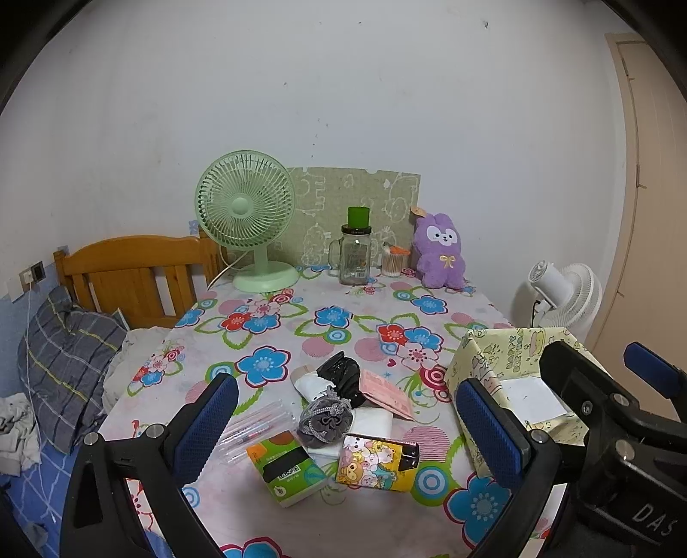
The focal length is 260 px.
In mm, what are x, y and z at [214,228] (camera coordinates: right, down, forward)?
(-281, -152, 498)

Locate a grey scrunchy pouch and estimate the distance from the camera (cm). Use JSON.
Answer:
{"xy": [325, 420], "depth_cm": 22.0}

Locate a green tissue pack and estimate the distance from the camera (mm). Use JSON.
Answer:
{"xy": [286, 466], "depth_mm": 211}

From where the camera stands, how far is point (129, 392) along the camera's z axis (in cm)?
28.1

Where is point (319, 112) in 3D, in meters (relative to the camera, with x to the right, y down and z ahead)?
(-0.072, -0.504, 0.578)

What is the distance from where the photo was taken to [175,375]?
334 millimetres

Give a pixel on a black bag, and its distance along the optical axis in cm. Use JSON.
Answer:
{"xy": [344, 374], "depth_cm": 29.9}

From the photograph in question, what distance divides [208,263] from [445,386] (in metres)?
0.699

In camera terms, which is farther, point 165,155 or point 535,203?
point 535,203

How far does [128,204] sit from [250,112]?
522mm

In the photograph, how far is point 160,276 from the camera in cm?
74.1

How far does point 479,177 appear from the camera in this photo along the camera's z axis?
2.185 ft

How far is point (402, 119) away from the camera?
23.31 inches

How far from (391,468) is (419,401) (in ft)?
0.436

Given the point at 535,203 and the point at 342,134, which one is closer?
the point at 342,134

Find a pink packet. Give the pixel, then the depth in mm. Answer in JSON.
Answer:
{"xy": [387, 393], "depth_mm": 291}

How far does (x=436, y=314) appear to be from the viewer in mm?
533

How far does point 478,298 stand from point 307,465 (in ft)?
1.880

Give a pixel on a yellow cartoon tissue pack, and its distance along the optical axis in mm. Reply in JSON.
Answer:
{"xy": [374, 462], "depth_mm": 213}

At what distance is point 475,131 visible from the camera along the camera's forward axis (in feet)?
1.969

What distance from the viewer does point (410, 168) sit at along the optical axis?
0.660m

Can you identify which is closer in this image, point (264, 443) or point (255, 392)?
point (264, 443)
